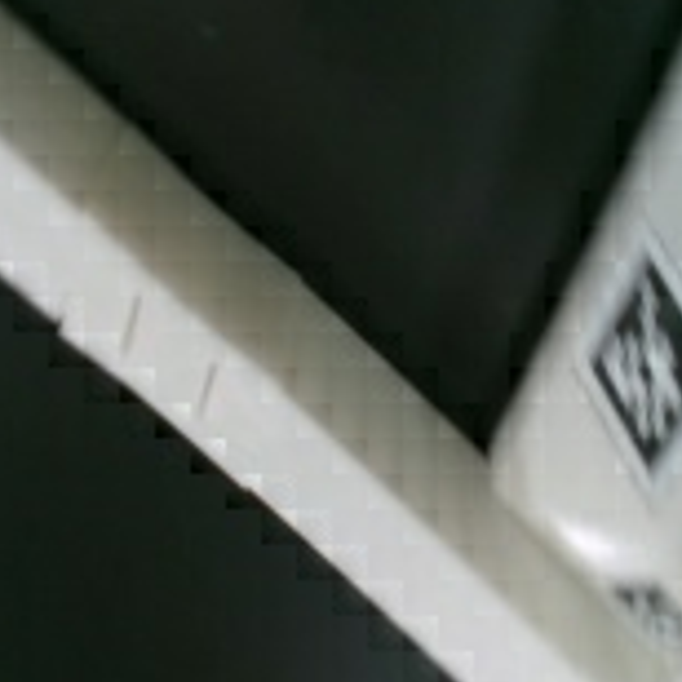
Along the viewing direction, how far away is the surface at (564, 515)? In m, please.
around 0.186 m

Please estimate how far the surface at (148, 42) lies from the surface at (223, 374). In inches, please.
around 2.1 in

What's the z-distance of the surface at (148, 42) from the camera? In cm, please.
around 17.8 cm

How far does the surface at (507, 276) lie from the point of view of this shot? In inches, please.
around 7.4 in

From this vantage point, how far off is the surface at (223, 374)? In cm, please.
around 17.0 cm

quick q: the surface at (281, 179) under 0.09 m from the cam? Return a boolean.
false

